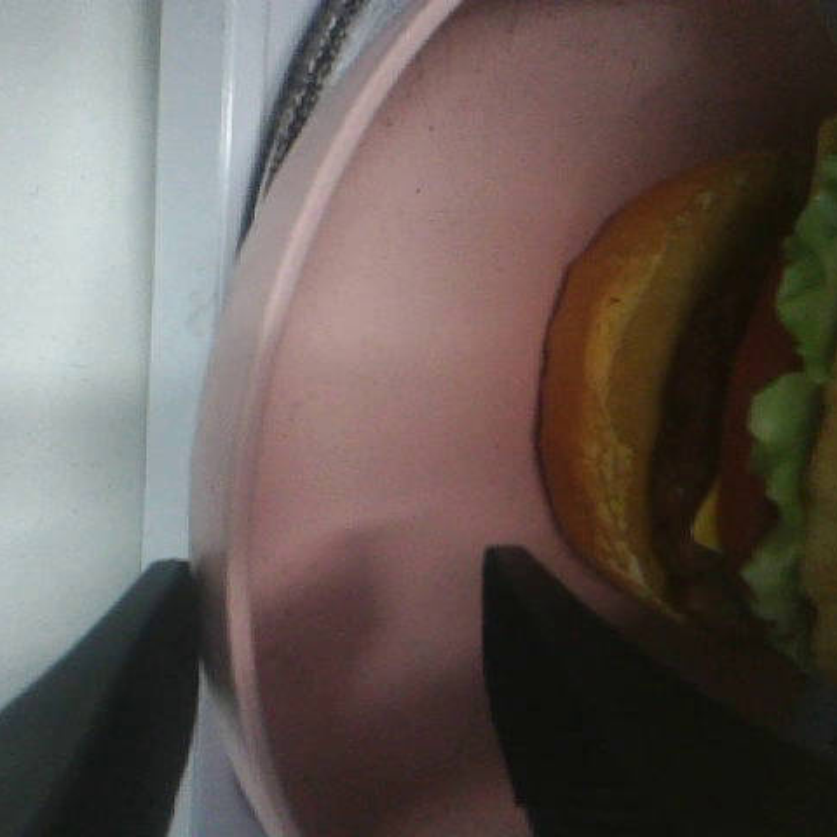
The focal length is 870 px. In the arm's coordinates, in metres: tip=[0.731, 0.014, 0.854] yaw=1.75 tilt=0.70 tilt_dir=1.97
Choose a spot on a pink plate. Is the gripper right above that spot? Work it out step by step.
Pink plate: pixel (382, 313)
Spot straight below the gripper: (248, 564)
Offset right in the image ≈ 0.031 m
Offset up in the image ≈ 0.037 m
Image right, in the arm's axes = (cos(yaw), sin(yaw)) = (cos(1.75), sin(1.75)) = (-0.178, 0.984)
Image up, in the arm's axes = (-sin(yaw), cos(yaw)) = (-0.984, -0.178)
Move = offset right × image right + offset up × image up = 0.031 × (-0.178, 0.984) + 0.037 × (-0.984, -0.178) = (-0.042, 0.024) m
Goal = tip + move = (0.731, 0.014) + (-0.042, 0.024) = (0.689, 0.038) m
Distance to move = √((-0.042)² + 0.024²) = 0.048 m
Lined up (within 0.02 m)? 0.048 ≥ 0.02, so no
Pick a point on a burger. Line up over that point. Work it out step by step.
Burger: pixel (717, 401)
Spot straight below the gripper: (248, 564)
Offset right in the image ≈ 0.085 m
Offset up in the image ≈ 0.019 m
Image right, in the arm's axes = (cos(yaw), sin(yaw)) = (cos(1.75), sin(1.75)) = (-0.178, 0.984)
Image up, in the arm's axes = (-sin(yaw), cos(yaw)) = (-0.984, -0.178)
Move = offset right × image right + offset up × image up = 0.085 × (-0.178, 0.984) + 0.019 × (-0.984, -0.178) = (-0.034, 0.080) m
Goal = tip + move = (0.731, 0.014) + (-0.034, 0.080) = (0.697, 0.094) m
Distance to move = √((-0.034)² + 0.080²) = 0.087 m
Lined up to begin with (within 0.02 m)? 0.087 ≥ 0.02, so no
